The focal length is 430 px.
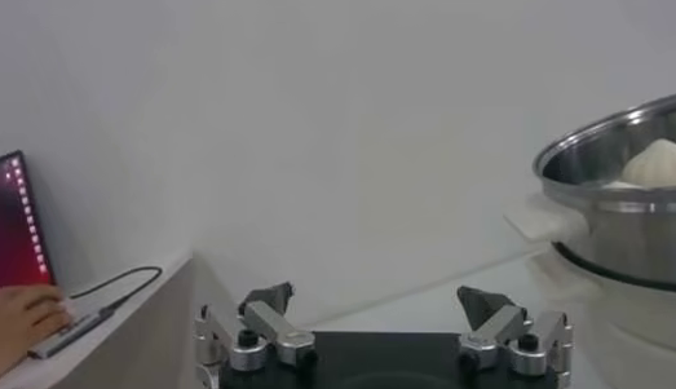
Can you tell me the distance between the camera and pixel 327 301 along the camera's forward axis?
73.9 centimetres

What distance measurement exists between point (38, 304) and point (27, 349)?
0.172 ft

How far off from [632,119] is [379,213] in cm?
37.6

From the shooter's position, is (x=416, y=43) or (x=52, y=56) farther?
(x=52, y=56)

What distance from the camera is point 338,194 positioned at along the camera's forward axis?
694 mm

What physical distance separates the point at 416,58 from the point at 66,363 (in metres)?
0.572

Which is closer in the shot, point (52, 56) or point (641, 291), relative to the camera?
point (641, 291)

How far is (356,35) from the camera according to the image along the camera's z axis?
2.083 ft

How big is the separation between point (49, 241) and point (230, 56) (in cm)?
45.1

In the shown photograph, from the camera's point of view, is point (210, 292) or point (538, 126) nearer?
point (538, 126)

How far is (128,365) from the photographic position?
798mm

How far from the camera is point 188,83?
67.6cm

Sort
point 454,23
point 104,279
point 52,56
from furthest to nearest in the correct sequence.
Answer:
point 104,279, point 52,56, point 454,23

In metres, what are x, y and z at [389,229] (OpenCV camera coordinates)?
(0.086, 0.057, 0.700)

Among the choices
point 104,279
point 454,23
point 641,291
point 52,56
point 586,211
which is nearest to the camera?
point 641,291

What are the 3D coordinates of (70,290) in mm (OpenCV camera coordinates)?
(-465, 166, 762)

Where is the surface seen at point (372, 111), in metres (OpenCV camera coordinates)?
(0.055, -0.129, 0.659)

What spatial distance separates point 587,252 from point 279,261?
50.3cm

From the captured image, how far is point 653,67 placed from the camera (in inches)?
23.45

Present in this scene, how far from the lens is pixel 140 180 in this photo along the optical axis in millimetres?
717

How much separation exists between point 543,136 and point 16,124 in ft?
2.780

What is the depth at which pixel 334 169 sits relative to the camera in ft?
2.250

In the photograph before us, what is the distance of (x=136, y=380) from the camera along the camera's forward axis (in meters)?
0.804
